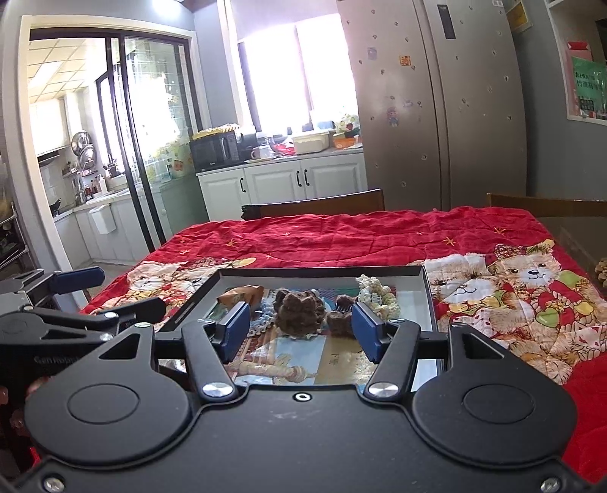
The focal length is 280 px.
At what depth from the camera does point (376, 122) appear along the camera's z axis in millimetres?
1299

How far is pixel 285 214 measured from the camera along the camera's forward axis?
2.893 feet

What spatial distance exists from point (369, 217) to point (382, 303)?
0.348 metres

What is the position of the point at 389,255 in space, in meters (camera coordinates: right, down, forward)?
(0.152, 0.029, 0.474)

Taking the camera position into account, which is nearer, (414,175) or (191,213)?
(414,175)

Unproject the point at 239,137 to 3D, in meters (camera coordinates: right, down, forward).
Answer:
(-0.469, -0.772, 2.022)

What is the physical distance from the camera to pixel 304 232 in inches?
24.52

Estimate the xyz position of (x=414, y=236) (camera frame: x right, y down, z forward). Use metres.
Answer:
(0.219, -0.005, 0.524)

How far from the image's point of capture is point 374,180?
142.9 centimetres

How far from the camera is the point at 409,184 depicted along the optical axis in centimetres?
136.9

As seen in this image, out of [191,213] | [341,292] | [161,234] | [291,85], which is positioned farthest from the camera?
[191,213]

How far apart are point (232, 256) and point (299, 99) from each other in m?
1.968

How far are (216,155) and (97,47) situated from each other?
200.0cm

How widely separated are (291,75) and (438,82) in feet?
4.482

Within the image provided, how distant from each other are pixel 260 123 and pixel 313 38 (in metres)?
0.890

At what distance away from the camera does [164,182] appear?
2.051 m

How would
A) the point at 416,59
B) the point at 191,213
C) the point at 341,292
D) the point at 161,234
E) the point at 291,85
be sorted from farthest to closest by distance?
1. the point at 191,213
2. the point at 291,85
3. the point at 161,234
4. the point at 416,59
5. the point at 341,292

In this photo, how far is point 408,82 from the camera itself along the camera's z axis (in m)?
1.162

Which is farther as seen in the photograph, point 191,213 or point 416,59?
point 191,213

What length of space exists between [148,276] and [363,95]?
1.242 meters

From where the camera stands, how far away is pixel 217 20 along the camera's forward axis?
1915 mm

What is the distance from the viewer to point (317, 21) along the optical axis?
5.848 feet

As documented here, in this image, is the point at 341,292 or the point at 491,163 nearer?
the point at 341,292
